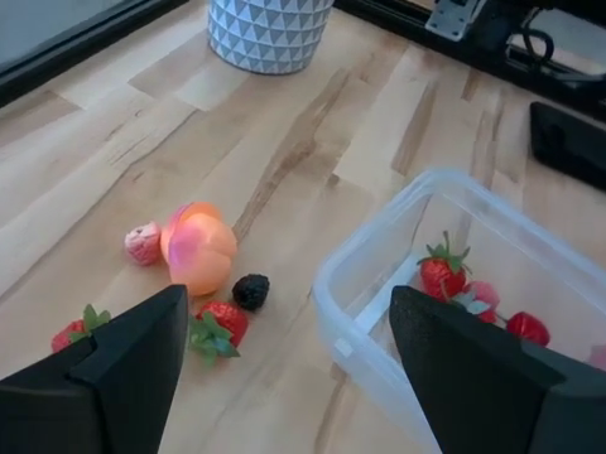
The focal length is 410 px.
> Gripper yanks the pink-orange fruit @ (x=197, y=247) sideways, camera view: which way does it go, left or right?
right
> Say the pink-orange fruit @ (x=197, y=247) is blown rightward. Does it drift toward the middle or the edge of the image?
the middle
